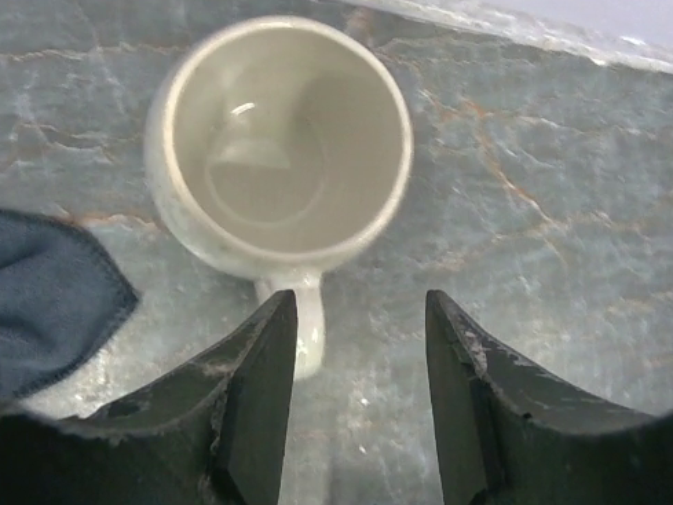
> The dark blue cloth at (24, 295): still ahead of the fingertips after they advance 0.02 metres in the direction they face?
Yes
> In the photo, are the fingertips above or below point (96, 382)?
Above
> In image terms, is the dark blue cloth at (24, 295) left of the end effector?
Yes
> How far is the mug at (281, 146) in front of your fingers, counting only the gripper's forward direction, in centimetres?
11.0 centimetres
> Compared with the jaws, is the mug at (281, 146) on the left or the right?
Left
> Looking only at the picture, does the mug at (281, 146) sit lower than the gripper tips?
No
